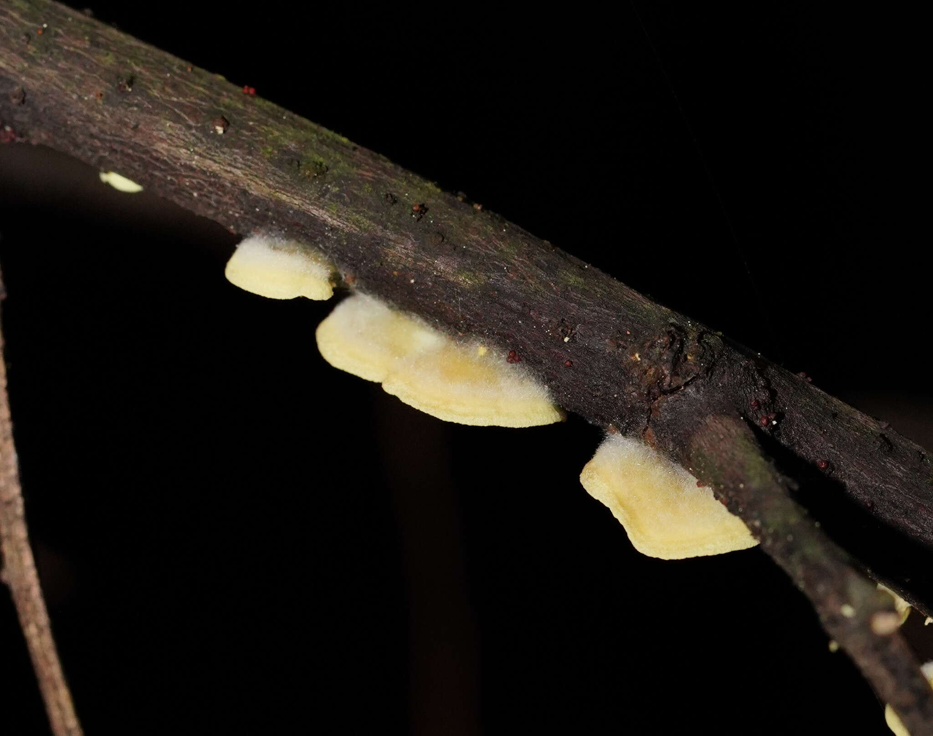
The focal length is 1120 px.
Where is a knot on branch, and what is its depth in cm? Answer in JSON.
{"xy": [671, 361], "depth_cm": 10.3}
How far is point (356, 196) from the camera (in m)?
0.11
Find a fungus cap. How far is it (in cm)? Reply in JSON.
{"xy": [432, 366], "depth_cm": 11.2}
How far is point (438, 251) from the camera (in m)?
0.11
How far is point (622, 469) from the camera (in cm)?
11.4
